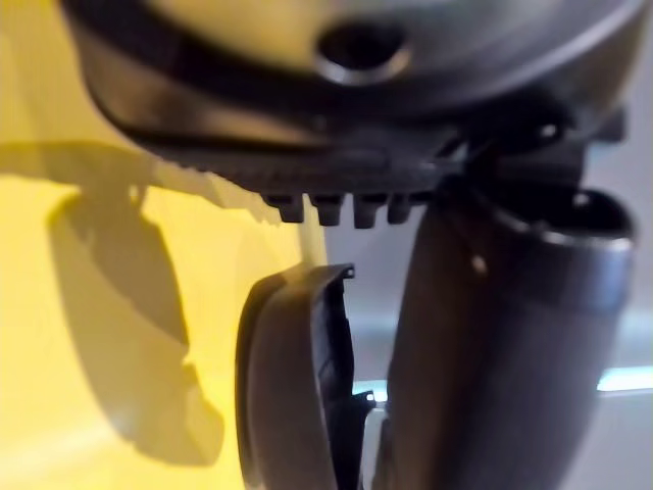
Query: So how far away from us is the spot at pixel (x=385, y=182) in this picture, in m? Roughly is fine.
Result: The camera is separated from the spot at pixel (x=385, y=182) by 0.07 meters.
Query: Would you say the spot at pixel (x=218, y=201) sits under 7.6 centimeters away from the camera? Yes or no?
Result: no
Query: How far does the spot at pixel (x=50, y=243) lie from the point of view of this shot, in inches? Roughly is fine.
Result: Looking through the camera, the spot at pixel (x=50, y=243) is about 3 inches away.
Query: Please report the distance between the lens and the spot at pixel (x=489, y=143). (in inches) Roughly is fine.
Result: The distance between the lens and the spot at pixel (x=489, y=143) is 2 inches.
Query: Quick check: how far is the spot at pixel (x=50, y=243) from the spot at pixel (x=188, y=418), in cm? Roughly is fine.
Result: From the spot at pixel (x=50, y=243) to the spot at pixel (x=188, y=418) it is 8 centimeters.
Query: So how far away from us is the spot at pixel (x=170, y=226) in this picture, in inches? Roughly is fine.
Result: Measured from the camera, the spot at pixel (x=170, y=226) is 4 inches away.
